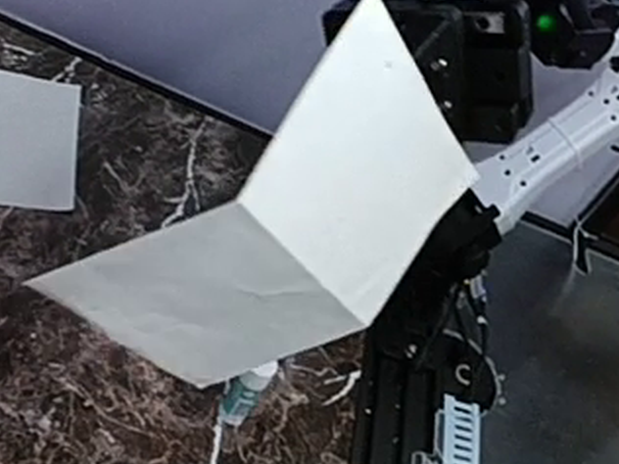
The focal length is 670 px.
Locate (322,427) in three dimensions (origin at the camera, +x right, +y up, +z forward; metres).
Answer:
(0.008, -0.171, 0.575)

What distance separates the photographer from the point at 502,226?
1.992 feet

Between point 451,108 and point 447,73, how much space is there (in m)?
0.019

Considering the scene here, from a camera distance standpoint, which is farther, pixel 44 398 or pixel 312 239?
pixel 44 398

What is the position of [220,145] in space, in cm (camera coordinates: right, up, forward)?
(-10.2, 9.7, 76.0)

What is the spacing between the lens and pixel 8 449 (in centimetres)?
45.6

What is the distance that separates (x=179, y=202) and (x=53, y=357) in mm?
222

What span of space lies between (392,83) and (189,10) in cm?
58.2

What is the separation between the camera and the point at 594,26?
1.238 feet

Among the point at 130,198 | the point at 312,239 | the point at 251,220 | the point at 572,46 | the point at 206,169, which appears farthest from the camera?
the point at 206,169

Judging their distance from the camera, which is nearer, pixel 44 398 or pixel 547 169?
pixel 44 398

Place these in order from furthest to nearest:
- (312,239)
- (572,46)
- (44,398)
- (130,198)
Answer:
(130,198), (44,398), (572,46), (312,239)

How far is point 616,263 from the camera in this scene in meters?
0.900

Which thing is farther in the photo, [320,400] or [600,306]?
[600,306]

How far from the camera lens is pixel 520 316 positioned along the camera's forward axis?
0.753 meters

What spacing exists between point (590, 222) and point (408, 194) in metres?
0.686

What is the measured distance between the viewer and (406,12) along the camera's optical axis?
29.2 cm

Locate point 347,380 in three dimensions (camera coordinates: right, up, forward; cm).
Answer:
(3.3, -13.8, 61.7)

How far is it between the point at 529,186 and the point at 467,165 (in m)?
0.298

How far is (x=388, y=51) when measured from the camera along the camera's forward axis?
257mm

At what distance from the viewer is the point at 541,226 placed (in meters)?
0.889

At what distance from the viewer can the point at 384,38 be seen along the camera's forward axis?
0.254 m

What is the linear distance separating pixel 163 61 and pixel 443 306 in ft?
1.516
